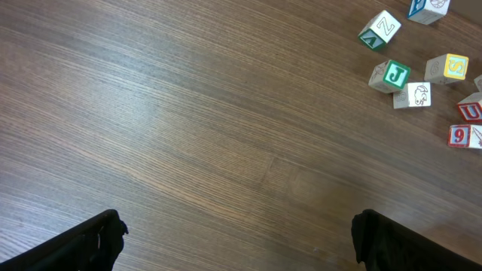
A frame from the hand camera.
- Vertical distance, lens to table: 32.1 cm.
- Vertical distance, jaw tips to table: 22.6 cm.
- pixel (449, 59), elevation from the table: 3.2 cm.
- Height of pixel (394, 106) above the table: 0.0 cm.
